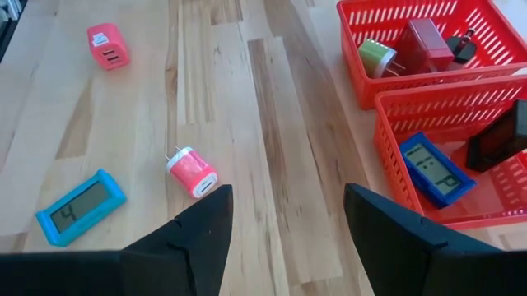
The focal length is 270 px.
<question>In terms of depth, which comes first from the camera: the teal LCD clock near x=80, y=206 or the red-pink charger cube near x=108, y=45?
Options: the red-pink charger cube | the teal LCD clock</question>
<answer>the teal LCD clock</answer>
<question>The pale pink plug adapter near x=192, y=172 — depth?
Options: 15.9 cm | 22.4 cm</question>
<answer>22.4 cm</answer>
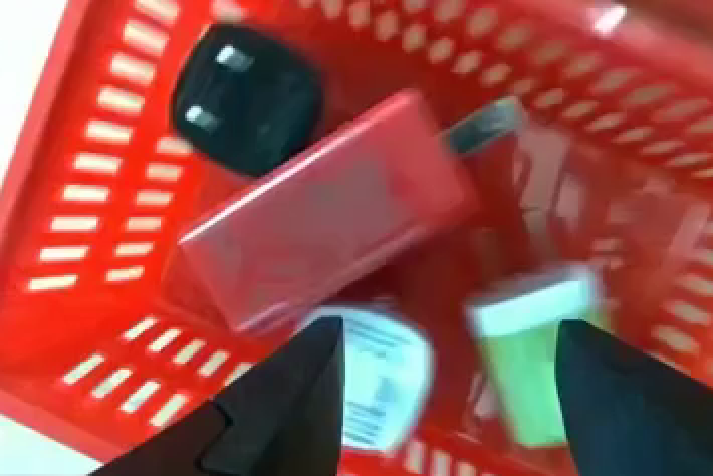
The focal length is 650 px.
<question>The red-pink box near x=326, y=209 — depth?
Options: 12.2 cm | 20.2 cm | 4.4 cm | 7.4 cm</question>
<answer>12.2 cm</answer>
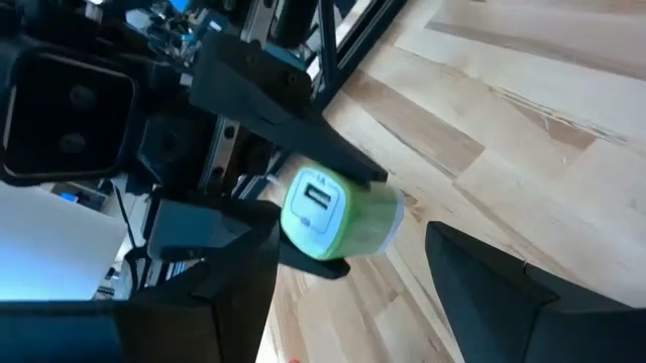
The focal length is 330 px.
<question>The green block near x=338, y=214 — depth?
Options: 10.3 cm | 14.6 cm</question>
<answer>10.3 cm</answer>
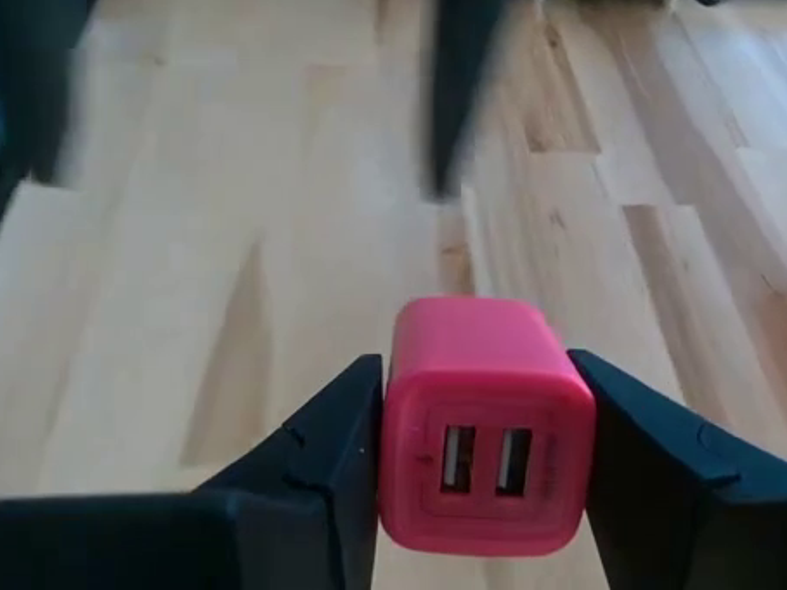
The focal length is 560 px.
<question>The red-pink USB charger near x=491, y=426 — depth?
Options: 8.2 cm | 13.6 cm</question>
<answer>8.2 cm</answer>
